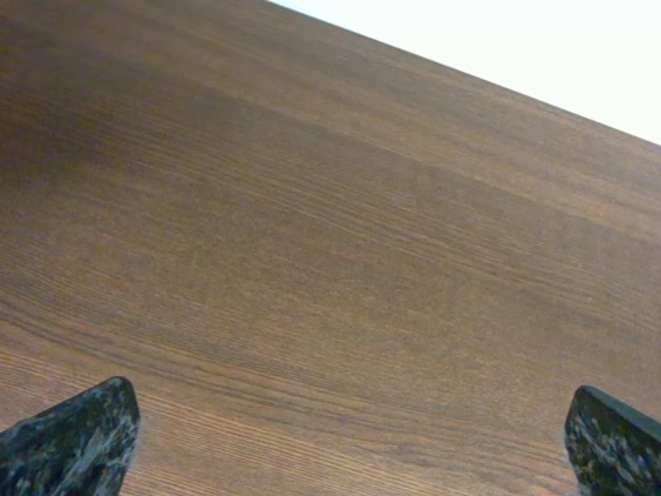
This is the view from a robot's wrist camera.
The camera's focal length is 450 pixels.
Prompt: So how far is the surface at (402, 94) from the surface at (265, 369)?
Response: 12.7 inches

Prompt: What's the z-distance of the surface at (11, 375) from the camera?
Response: 12.7 inches

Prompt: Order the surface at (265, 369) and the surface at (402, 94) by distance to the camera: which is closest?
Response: the surface at (265, 369)

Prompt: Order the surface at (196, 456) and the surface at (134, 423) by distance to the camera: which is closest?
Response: the surface at (134, 423)

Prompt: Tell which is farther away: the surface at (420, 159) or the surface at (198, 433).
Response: the surface at (420, 159)

